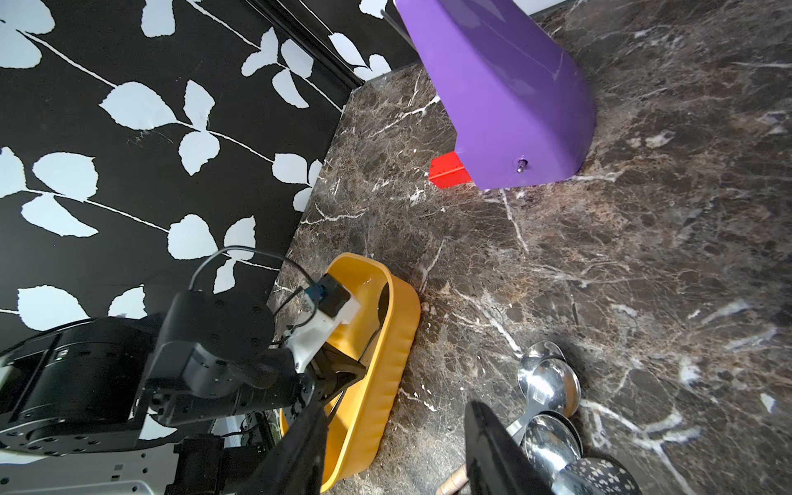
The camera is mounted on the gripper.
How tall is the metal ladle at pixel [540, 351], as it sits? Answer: 18mm
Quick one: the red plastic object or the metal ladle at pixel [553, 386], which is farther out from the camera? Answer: The red plastic object
